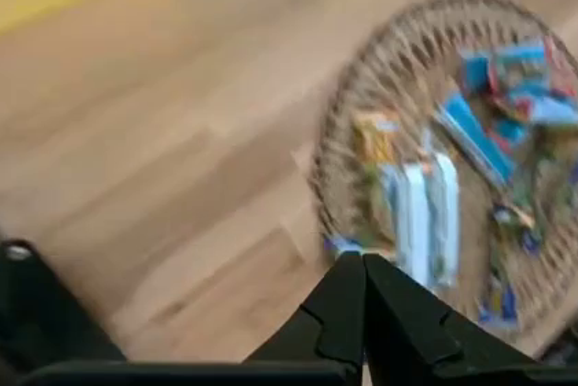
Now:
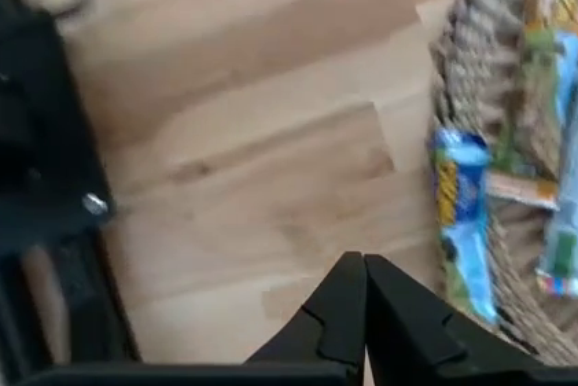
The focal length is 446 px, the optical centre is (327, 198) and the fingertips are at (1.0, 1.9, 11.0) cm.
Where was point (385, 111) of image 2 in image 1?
[291, 229]
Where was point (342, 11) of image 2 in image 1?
[247, 172]
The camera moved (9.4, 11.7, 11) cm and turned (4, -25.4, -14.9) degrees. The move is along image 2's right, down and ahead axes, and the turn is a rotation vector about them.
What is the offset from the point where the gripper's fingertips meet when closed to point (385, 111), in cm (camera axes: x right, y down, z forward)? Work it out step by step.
Match in image 1: (291, 229)
Lens distortion: small
Corrected for the turn = (291, 229) rotated by (-4, 25.4, 14.9) degrees = (482, 280)
Disparity in y = 280 − 111 = 169 px
Pixels from centre = 280 − 198 = 82 px
Depth = (focal length × move down − pixels from centre × move ahead) / disparity = (446 × 11.7 − 82 × 11) / 169 = (5218.2 − 902) / 169 = 4316.2 / 169 = 25.5 cm
Right of the camera = (x − centre x) × depth / focal length = (385 − 327) × 25.5 / 446 = 3.3 cm
Down from the camera = (y − centre y) × depth / focal length = (111 − 198) × 25.5 / 446 = -5.0 cm
From the fingertips = (right, down, depth) − fingertips = (3.3, -5.0, 25.5) − (1.0, 1.9, 11.0) = (2.3, -6.9, 14.5) cm
Would closing now pinch that exact spot? no
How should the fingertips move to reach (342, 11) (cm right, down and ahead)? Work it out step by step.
Match in image 1: (247, 172)
Lens distortion: small
Corrected for the turn = (247, 172) rotated by (-4, 25.4, 14.9) degrees = (452, 209)
Disparity in y = 209 − 11 = 198 px
Pixels from centre = 209 − 198 = 11 px
Depth = (focal length × move down − pixels from centre × move ahead) / disparity = (446 × 11.7 − 11 × 11) / 198 = (5218.2 − 121) / 198 = 5097.2 / 198 = 25.7 cm
Right of the camera = (x − centre x) × depth / focal length = (342 − 327) × 25.7 / 446 = 0.9 cm
Down from the camera = (y − centre y) × depth / focal length = (11 − 198) × 25.7 / 446 = -10.8 cm
From the fingertips = (right, down, depth) − fingertips = (0.9, -10.8, 25.7) − (1.0, 1.9, 11.0) = (-0.1, -12.7, 14.7) cm
Would closing now pinch that exact spot? no
